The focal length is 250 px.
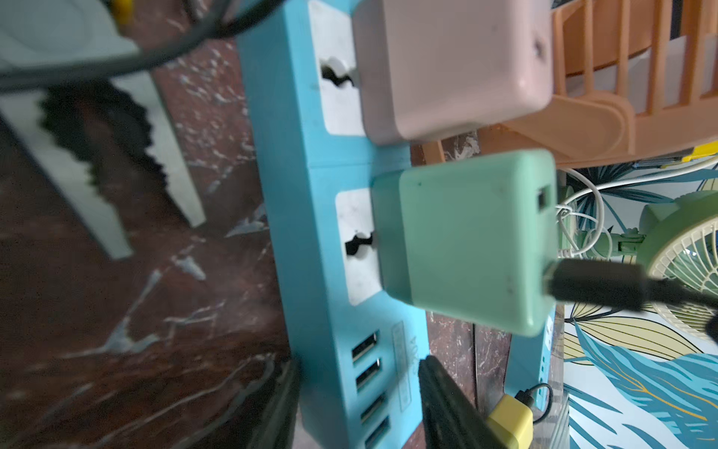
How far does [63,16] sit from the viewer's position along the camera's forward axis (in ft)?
0.155

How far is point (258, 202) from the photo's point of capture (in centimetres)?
8.9

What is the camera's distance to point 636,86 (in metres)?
0.108

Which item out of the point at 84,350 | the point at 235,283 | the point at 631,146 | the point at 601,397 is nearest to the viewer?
the point at 84,350

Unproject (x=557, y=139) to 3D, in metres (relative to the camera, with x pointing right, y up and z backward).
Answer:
(0.091, 0.036, -0.114)

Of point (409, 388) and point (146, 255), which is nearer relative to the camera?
point (146, 255)

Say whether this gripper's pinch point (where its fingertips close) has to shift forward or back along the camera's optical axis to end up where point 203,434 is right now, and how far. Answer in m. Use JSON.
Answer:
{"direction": "back", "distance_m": 0.018}

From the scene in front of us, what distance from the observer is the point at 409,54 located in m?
0.066

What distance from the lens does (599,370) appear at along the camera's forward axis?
0.582m

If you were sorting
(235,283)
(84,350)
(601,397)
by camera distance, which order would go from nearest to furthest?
(84,350) < (235,283) < (601,397)

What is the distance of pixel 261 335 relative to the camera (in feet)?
0.296

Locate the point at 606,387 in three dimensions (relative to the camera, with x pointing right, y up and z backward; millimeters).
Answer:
(569, -349, -573)

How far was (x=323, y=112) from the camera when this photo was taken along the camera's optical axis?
0.236 feet

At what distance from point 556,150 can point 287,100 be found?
122 millimetres

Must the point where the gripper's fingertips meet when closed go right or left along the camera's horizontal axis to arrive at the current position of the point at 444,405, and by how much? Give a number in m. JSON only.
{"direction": "right", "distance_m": 0.024}

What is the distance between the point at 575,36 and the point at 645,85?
1.39 inches

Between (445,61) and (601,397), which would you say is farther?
(601,397)

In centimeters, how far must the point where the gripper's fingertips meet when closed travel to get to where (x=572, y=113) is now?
13.2

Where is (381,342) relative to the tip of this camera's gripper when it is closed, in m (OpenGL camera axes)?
(0.009, 0.011, 0.006)

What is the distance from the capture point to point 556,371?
1.675ft

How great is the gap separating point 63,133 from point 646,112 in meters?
0.183

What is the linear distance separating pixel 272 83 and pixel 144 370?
3.25 inches

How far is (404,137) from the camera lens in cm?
7.4

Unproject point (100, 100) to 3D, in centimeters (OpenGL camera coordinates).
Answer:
(-5.4, 2.4, -5.2)

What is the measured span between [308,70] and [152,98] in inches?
1.47

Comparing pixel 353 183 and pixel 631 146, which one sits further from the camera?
pixel 631 146

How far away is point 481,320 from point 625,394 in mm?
808
